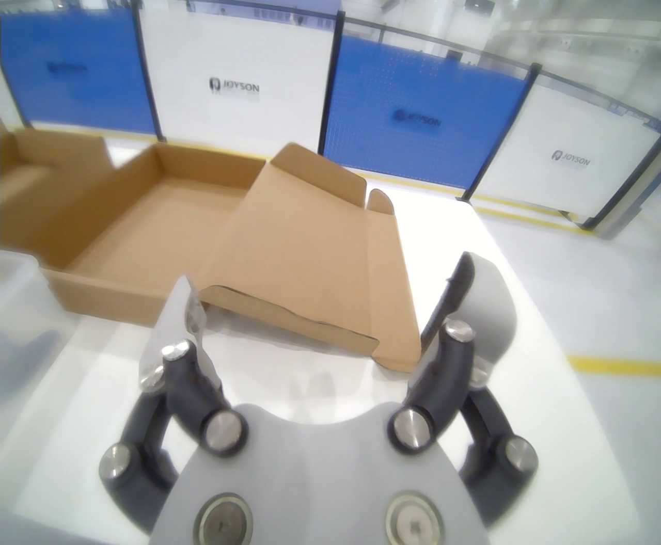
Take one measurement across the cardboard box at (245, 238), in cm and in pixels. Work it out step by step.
Actual size ≈ 48.6 cm
Endpoints: (66, 207), (405, 267)
Apparent size = √((405 − 66)² + (267 − 207)²) = 344 px
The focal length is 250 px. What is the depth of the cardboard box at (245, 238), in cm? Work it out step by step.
Depth = focal length × actual size / apparent size = 250 × 48.6 / 344 = 35.3 cm
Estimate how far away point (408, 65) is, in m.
1.763
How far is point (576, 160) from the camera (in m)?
2.167
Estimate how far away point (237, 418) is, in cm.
5.8
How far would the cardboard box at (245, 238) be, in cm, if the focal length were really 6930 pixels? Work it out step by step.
Depth = focal length × actual size / apparent size = 6930 × 48.6 / 344 = 979.1 cm
